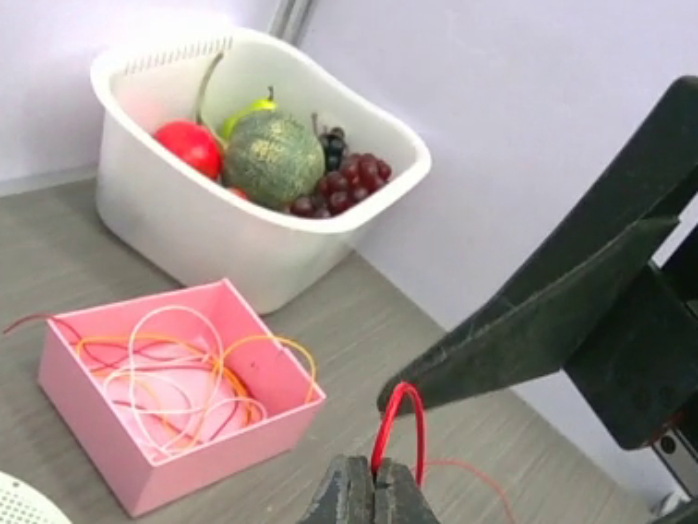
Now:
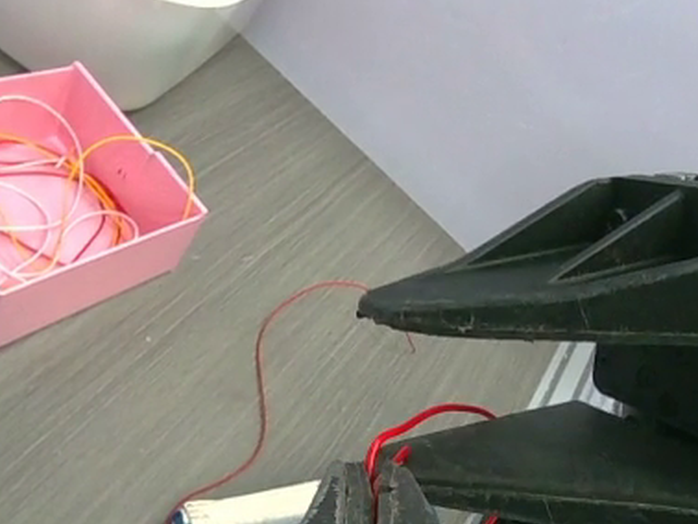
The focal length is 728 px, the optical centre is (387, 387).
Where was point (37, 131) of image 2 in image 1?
[189, 333]
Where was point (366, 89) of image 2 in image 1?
[464, 291]
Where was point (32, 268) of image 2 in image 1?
[177, 445]
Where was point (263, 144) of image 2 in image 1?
[373, 340]
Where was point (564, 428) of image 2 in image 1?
moved
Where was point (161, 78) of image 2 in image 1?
[290, 288]
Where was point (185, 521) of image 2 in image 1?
out of view
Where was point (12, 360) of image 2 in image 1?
out of view
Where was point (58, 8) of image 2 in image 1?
[213, 238]
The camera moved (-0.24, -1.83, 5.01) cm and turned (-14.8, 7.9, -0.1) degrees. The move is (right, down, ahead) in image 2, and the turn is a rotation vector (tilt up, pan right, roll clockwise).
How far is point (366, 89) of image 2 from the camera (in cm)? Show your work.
Same point in image 1: (464, 291)
Lens distortion: small
With the camera's turn undone = (464, 291) rotated by (14.8, -7.9, 0.1) degrees = (365, 89)
Disparity in x = 365 - 366 = -1 px, too small to triangulate
Depth: about 80.1 cm
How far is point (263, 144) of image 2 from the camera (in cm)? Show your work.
Same point in image 1: (373, 340)
Lens distortion: small
With the camera's turn undone = (373, 340) rotated by (14.8, -7.9, 0.1) degrees = (268, 141)
Disparity in x = 268 - 263 = 5 px, too small to triangulate
Depth: about 71.3 cm
